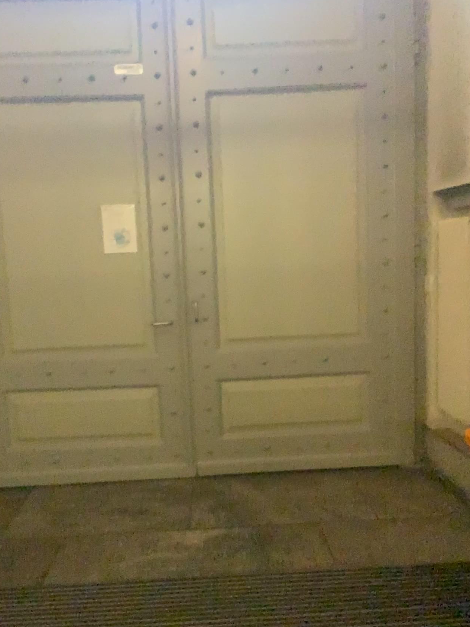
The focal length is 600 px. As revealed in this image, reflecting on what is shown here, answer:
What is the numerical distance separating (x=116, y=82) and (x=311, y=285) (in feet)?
5.80

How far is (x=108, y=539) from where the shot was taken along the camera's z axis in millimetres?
3107

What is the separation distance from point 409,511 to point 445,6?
2.96 m

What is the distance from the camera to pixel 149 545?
120 inches

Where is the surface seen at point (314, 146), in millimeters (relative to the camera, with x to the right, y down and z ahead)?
(503, -1060, 3819)

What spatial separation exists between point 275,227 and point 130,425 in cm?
161

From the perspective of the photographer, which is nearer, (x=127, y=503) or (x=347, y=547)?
(x=347, y=547)

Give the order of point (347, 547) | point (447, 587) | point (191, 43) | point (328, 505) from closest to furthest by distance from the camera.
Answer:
1. point (447, 587)
2. point (347, 547)
3. point (328, 505)
4. point (191, 43)

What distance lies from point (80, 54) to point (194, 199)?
1.12 meters

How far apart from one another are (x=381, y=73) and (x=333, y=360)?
1843 millimetres

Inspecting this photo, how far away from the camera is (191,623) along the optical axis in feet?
7.92

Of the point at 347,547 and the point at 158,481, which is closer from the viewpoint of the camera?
the point at 347,547

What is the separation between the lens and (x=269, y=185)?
3834mm

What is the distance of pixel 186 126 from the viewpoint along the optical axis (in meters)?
3.75

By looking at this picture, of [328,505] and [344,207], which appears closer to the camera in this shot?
[328,505]

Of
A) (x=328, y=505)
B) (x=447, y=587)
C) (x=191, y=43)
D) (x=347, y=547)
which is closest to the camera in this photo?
(x=447, y=587)

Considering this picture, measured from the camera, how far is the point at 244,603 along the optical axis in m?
2.53

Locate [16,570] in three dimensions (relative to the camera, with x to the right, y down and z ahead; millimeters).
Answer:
(-1053, 1234, 2844)

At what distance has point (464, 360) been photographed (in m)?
3.53

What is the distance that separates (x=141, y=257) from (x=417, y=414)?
2.09m

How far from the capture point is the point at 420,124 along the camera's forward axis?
3.83 meters

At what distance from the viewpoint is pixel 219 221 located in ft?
12.6

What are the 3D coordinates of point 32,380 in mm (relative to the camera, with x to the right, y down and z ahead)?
(-1328, 440, 3904)
